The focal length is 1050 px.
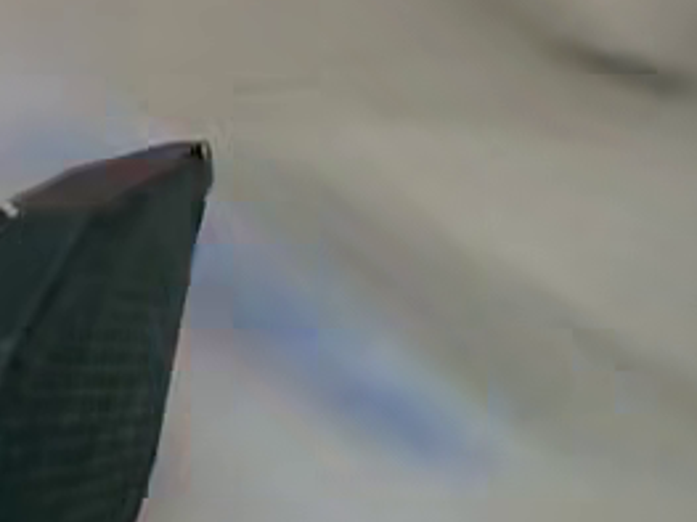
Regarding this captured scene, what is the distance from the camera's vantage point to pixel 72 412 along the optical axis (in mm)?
74

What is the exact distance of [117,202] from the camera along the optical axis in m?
0.08

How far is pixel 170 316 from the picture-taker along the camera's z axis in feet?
0.31

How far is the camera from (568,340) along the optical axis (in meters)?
0.28

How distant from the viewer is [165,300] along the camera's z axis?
9.3 cm

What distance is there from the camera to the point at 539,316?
0.28 meters
